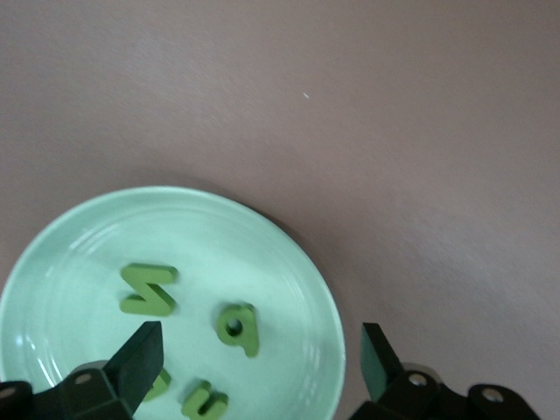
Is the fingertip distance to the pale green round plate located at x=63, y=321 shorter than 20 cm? Yes.
